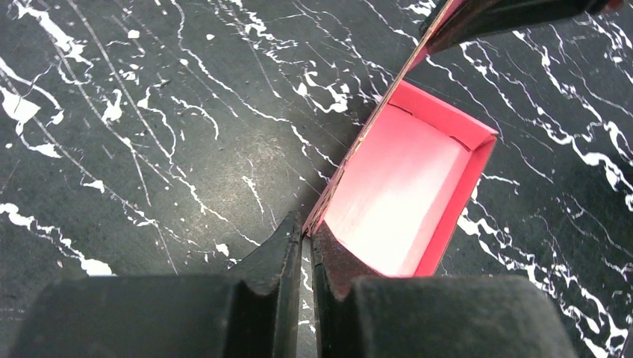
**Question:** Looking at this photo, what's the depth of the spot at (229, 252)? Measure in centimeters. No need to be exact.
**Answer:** It's 20 centimeters away.

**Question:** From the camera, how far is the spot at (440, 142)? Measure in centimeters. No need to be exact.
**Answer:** Somewhere near 25 centimeters.

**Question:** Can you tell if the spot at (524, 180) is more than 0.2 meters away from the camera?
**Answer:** Yes.

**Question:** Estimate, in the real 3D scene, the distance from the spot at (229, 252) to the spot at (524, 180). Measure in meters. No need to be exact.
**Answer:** Roughly 0.25 meters.

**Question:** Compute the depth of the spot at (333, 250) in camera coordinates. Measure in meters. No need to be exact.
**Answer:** Somewhere near 0.10 meters.

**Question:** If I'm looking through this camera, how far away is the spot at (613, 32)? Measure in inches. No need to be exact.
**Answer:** Around 14 inches.

